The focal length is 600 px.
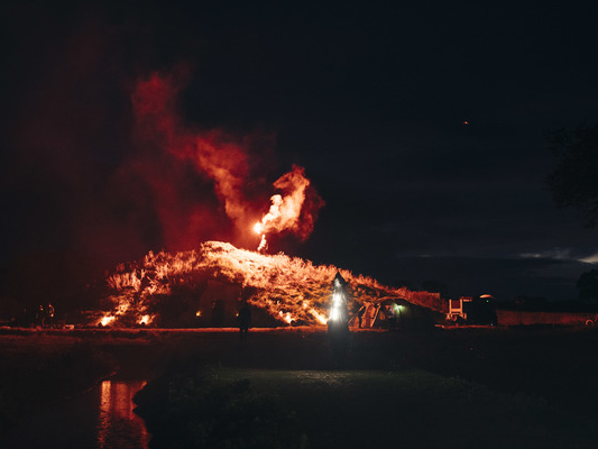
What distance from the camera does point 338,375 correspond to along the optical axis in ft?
82.1

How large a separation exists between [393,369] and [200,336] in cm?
1892

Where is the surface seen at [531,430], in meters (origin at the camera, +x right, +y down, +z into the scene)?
(5.87, 5.21, 15.33)

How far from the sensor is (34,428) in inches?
869

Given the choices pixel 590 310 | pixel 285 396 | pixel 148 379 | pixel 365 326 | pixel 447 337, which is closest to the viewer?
pixel 285 396

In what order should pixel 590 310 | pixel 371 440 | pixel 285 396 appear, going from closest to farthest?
1. pixel 371 440
2. pixel 285 396
3. pixel 590 310

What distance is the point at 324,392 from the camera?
2032 cm

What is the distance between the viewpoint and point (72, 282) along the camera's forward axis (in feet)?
259

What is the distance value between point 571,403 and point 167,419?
15.9 m

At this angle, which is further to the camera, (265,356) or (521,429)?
(265,356)

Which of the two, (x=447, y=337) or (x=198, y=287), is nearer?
(x=447, y=337)

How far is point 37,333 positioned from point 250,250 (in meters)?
31.0

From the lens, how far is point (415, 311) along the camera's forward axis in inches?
2000

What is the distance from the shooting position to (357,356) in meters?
31.9

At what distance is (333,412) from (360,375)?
313 inches

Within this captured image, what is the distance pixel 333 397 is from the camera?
19.2m

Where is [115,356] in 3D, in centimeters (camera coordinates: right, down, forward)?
(-1182, 847, 3840)

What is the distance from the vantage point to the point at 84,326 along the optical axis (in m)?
54.3

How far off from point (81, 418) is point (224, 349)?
13160mm

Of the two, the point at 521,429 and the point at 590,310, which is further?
the point at 590,310

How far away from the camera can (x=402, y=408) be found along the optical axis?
17719mm

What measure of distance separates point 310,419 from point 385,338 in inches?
918

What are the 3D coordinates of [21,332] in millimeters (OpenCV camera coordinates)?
(-21522, 8415, 46303)
